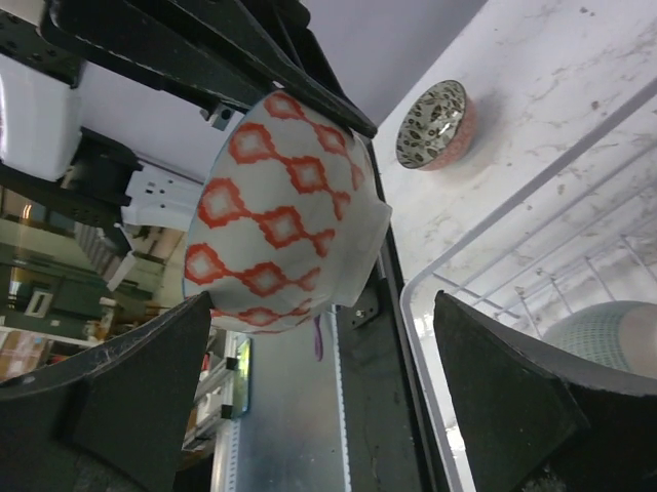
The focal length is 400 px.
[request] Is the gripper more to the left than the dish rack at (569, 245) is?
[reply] Yes
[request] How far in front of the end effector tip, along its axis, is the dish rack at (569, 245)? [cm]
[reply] About 14.9cm
